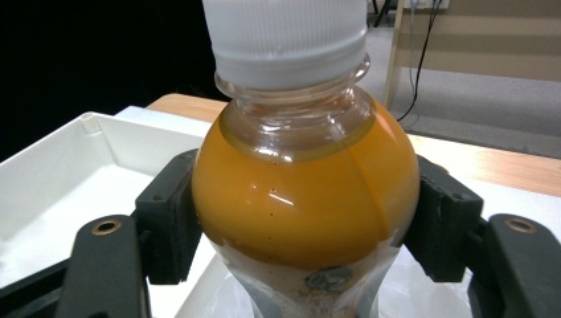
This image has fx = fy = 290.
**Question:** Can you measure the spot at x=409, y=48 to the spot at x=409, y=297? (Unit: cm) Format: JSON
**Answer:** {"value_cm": 133.8}

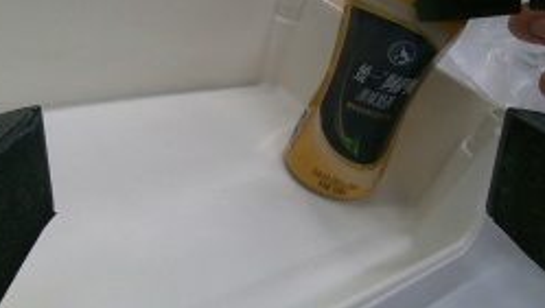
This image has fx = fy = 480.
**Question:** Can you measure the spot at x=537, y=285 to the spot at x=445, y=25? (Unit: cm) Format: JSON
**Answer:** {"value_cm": 15.4}

